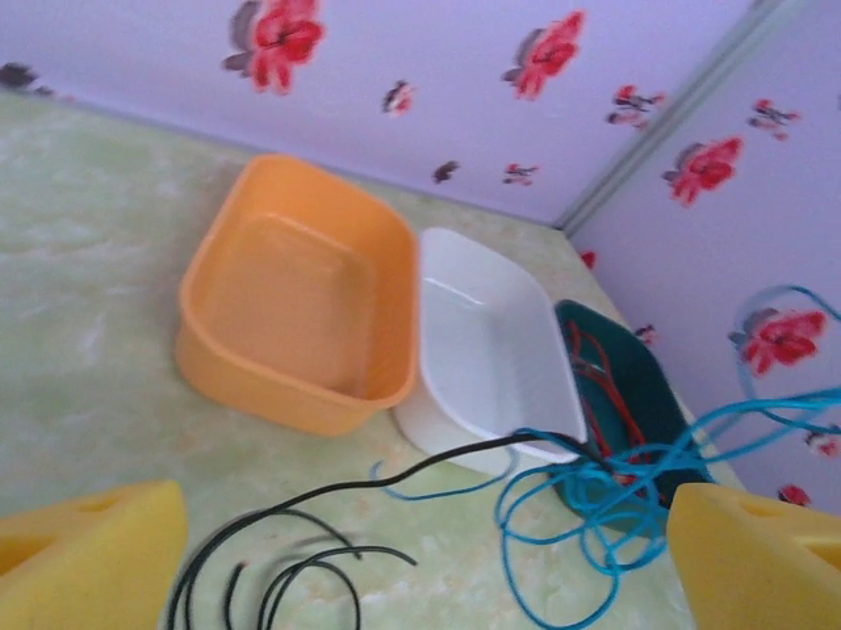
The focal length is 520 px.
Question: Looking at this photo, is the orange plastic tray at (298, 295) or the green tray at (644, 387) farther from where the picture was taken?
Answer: green tray

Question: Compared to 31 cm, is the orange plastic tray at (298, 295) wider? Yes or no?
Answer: no

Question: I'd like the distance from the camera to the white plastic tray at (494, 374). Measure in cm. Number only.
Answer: 52.3

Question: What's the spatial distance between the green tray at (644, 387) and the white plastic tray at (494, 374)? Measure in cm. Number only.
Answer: 20.1

